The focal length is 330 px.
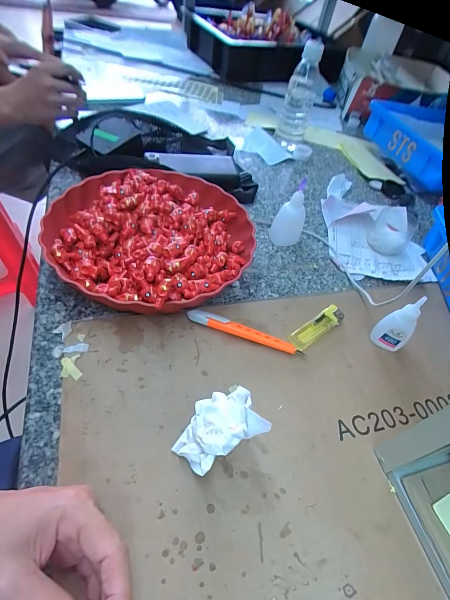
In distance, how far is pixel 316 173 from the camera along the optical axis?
640mm

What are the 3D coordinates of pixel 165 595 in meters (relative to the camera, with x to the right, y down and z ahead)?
(-0.040, 0.200, 0.223)

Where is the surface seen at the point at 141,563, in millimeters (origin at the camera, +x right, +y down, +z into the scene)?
(-59, 186, 233)

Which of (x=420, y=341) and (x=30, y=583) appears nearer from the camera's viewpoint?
(x=30, y=583)

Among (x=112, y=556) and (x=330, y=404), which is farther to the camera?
(x=330, y=404)

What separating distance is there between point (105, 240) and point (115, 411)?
0.192 m

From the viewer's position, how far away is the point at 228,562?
9.40 inches

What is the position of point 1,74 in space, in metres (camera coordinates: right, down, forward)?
(-0.517, -0.522, 0.763)

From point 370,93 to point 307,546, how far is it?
889mm

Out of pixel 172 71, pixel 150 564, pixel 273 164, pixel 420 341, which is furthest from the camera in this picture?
pixel 172 71

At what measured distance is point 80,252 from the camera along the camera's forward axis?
379 mm

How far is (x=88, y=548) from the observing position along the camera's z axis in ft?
0.604

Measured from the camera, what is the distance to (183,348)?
34.5 cm

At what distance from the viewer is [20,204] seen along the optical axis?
4.314 feet

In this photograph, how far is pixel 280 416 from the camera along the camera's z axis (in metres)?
0.315

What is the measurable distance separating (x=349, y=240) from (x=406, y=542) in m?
0.385

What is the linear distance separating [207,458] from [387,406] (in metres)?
0.197

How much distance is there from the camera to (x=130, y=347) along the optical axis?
0.336 meters

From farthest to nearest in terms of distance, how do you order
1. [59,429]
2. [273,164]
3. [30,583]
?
[273,164] > [59,429] > [30,583]

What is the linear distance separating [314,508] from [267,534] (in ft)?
0.147

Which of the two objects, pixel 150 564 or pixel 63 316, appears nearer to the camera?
pixel 150 564

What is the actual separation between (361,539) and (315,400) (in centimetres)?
11.3

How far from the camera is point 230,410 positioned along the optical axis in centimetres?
27.4
